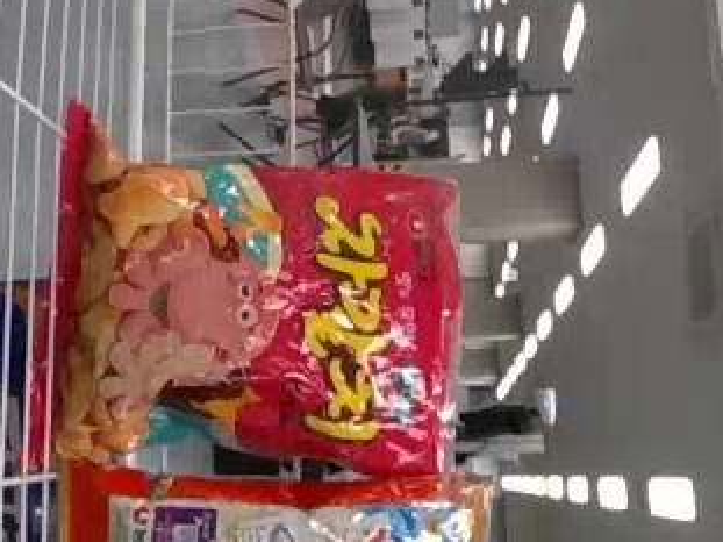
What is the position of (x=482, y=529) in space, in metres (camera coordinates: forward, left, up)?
(0.489, -0.062, -0.135)

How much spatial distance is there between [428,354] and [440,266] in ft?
0.17

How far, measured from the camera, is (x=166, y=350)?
1.373ft

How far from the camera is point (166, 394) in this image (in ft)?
1.40

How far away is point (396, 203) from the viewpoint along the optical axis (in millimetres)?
514

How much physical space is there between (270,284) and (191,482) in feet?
0.33

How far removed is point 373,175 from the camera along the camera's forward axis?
0.52 m

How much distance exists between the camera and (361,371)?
46.7 centimetres

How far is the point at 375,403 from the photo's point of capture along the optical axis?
47.0 centimetres

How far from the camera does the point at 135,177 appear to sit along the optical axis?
431 mm

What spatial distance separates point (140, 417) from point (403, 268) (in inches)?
6.36

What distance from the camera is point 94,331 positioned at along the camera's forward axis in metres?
0.42

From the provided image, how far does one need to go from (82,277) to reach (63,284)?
0.037 feet

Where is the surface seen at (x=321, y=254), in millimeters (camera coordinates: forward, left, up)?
(467, 21, 9)

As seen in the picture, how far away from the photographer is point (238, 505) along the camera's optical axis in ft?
1.41

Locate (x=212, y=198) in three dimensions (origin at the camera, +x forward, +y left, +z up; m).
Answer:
(0.451, 0.074, 0.036)

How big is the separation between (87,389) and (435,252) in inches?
8.17

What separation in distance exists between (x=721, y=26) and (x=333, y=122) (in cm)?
476.3
